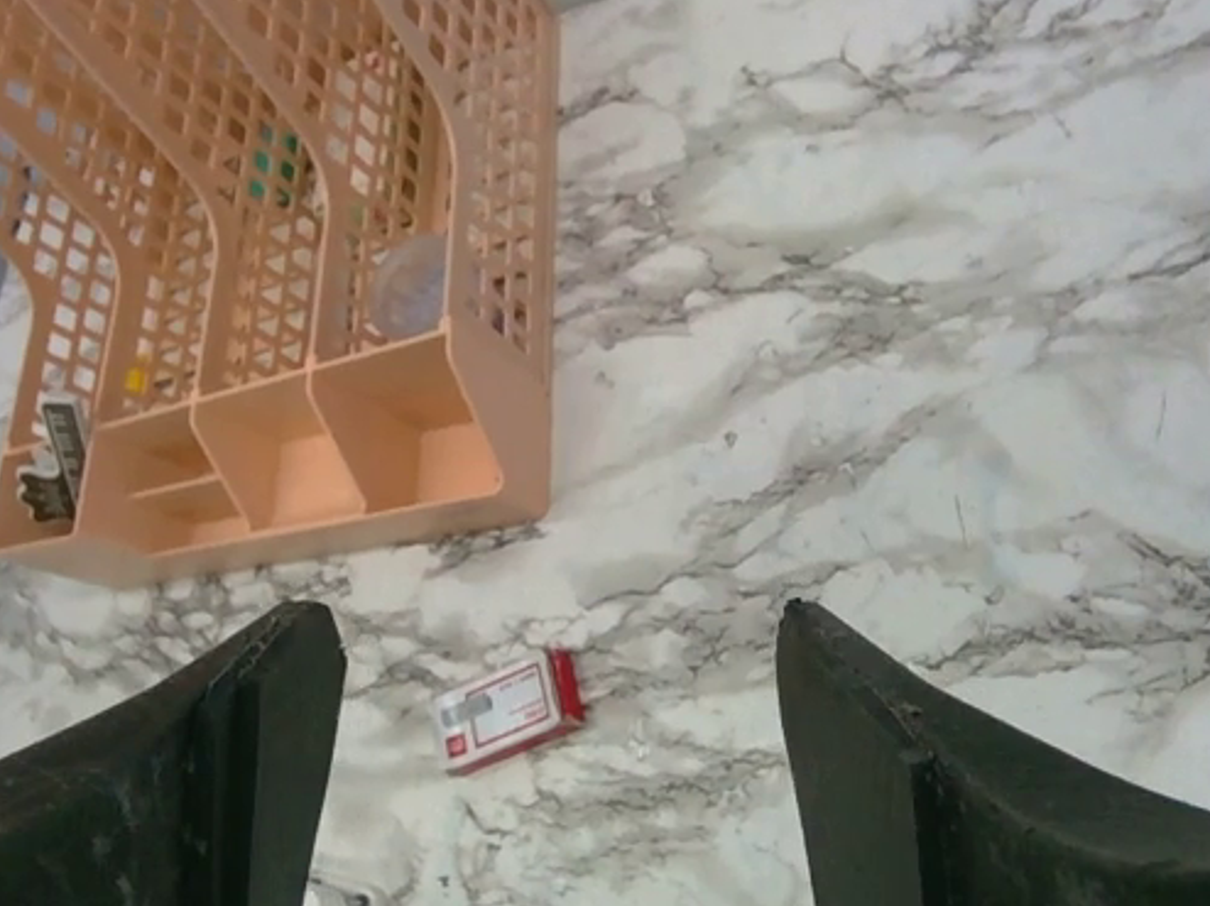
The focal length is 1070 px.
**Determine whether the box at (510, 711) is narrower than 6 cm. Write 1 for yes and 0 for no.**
1

